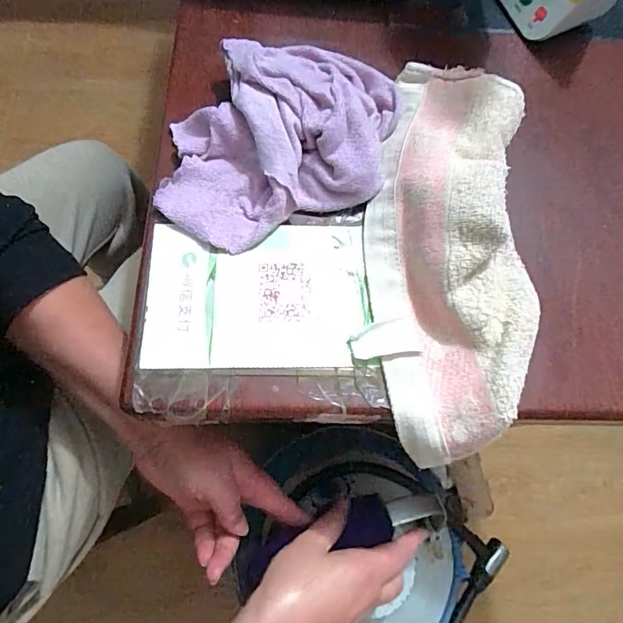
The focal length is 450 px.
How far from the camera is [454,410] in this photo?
11.15 inches

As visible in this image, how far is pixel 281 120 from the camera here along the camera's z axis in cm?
29.4

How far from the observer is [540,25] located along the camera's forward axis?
0.384m

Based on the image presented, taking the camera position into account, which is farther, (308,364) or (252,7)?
(252,7)

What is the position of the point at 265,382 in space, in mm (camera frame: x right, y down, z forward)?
(-29, 42, 280)

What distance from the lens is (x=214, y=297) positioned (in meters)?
0.292

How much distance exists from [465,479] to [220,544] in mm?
613

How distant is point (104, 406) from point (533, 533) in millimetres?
939

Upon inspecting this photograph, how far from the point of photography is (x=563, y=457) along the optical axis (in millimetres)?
1021

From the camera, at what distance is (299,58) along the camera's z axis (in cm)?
33.1

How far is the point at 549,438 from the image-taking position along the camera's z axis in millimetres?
1033

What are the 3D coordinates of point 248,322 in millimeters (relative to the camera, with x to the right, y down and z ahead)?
(-41, 6, 290)

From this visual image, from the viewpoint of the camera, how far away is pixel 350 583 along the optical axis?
35.5cm

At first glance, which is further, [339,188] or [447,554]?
[447,554]

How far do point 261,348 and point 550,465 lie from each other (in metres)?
0.952

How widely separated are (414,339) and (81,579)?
35.46 inches

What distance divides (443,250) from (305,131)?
0.405 feet

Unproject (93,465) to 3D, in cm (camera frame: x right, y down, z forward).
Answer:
(-20.9, 14.4, 42.9)

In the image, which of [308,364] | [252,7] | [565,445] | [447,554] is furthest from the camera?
[565,445]

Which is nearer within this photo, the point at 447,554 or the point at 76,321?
the point at 76,321

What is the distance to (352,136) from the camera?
0.987 ft

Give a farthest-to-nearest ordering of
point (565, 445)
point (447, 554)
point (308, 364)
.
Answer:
point (565, 445) > point (447, 554) > point (308, 364)

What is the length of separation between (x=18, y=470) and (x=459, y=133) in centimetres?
43.6
